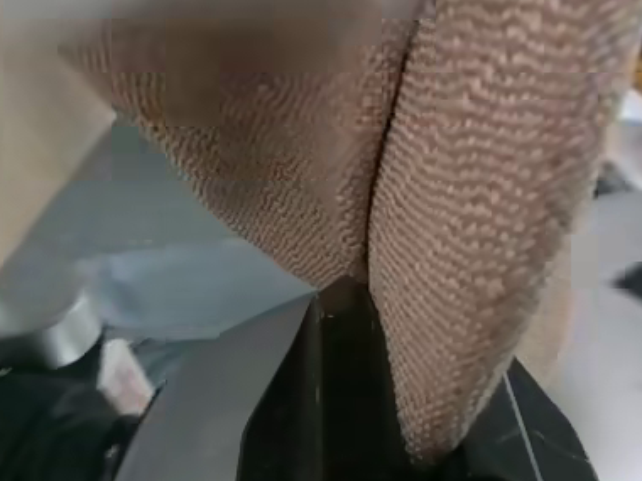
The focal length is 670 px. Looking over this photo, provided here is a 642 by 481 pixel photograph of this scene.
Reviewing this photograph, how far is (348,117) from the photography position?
0.077 m

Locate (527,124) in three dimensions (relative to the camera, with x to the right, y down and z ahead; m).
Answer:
(0.017, -0.010, 0.056)

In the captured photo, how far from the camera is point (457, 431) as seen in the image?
61 millimetres

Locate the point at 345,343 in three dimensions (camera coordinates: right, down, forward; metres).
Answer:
(0.003, 0.011, 0.069)

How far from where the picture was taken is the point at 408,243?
6.4 centimetres

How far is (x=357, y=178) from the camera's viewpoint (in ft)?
0.257

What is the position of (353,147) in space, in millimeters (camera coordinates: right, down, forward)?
(4, -11, 77)

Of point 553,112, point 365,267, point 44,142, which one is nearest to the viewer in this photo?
point 553,112

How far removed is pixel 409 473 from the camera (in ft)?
0.200

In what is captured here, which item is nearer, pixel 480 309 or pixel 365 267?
pixel 480 309

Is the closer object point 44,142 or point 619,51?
point 619,51

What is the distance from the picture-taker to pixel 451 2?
5.9cm

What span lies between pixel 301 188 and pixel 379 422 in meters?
0.036

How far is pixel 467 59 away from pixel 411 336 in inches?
1.03

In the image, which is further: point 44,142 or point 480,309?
point 44,142

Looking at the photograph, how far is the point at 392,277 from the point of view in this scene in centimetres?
6.8

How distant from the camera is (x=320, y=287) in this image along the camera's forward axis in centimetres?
9.5

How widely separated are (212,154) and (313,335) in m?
0.035

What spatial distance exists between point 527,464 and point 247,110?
56mm

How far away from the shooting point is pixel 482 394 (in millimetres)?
62

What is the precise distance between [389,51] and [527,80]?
18 millimetres

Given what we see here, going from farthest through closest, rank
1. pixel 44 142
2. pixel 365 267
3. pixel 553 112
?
pixel 44 142 > pixel 365 267 > pixel 553 112
